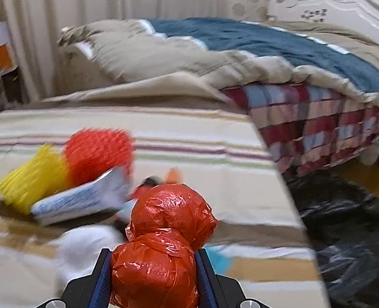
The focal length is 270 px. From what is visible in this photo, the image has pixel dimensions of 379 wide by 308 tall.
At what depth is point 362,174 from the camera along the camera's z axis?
4.770 feet

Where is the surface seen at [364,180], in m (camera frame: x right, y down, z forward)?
(1.113, 0.120, 1.412)

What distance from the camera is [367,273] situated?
354 millimetres

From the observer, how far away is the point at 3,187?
220 millimetres

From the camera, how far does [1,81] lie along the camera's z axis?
4.633 feet

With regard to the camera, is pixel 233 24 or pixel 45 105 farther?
pixel 233 24

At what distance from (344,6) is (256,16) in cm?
99.2

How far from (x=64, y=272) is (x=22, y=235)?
81 millimetres

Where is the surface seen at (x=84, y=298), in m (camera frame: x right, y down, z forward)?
(-0.034, 0.048, 0.074)

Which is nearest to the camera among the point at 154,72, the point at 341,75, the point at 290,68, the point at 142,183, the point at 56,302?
the point at 56,302

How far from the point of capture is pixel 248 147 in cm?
36.1

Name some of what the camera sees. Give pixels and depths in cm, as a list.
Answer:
- black bin bag (365, 241): 39.4 cm
- red plastic bag (158, 275): 9.5 cm

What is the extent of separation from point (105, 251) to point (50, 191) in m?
0.156

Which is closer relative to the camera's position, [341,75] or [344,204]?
[344,204]

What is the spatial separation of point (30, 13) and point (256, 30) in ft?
5.062

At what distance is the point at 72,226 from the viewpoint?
226 mm

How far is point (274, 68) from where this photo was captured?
644mm

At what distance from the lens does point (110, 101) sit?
466 millimetres
